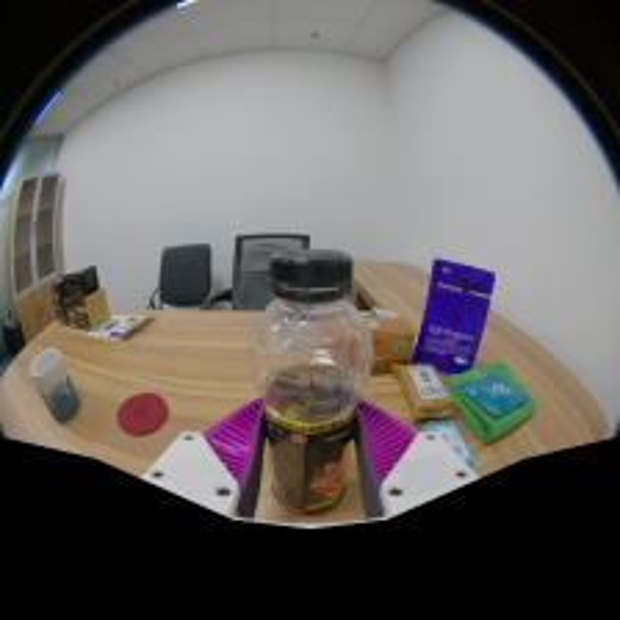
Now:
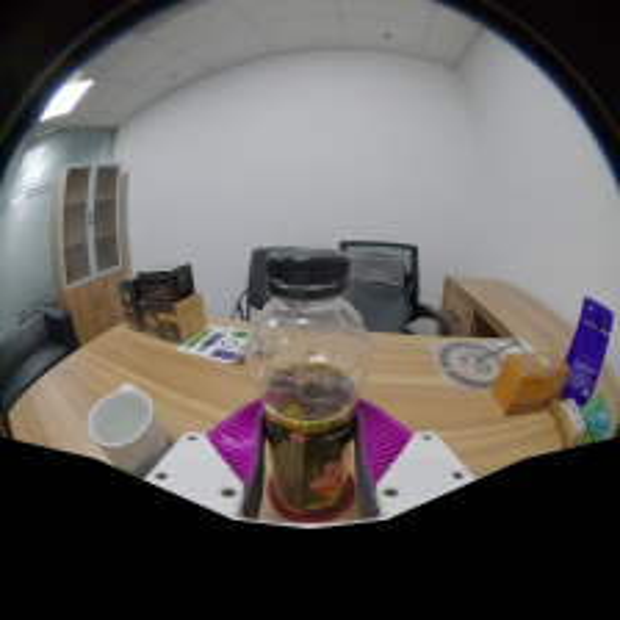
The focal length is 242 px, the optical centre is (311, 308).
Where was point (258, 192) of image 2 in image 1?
[169, 193]
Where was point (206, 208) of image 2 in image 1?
[125, 212]
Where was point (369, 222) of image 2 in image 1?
[268, 216]
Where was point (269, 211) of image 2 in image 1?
[178, 211]
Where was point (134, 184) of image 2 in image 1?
[69, 191]
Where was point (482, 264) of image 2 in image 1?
[384, 249]
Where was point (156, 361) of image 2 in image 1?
[74, 344]
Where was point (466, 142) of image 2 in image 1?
[373, 133]
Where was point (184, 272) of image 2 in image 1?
[91, 272]
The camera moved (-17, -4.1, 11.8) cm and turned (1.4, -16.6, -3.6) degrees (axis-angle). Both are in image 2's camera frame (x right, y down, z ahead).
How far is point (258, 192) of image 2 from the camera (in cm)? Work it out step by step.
Same point in image 1: (169, 193)
Lens distortion: too large to triangulate
Depth ≈ 152.8 cm
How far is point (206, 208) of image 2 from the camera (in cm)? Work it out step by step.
Same point in image 1: (125, 212)
Lens distortion: too large to triangulate
Depth ≈ 164.7 cm
